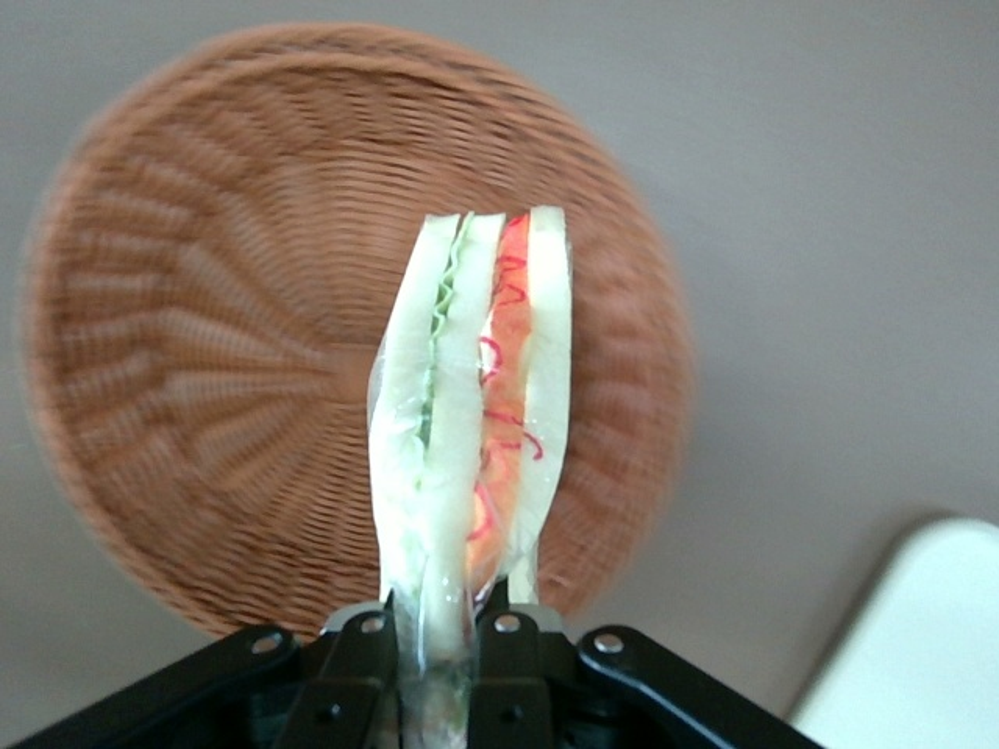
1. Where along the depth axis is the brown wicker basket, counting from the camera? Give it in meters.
0.303 m
